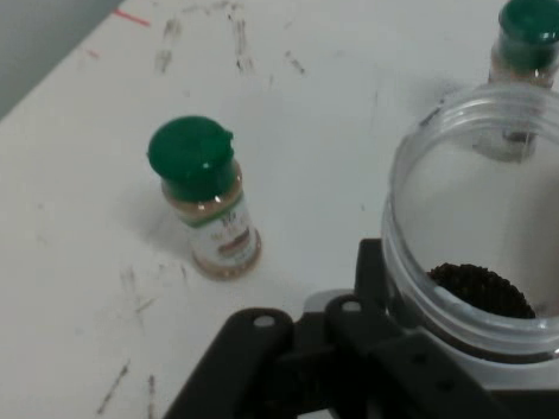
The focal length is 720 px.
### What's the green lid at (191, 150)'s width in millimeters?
36 millimeters

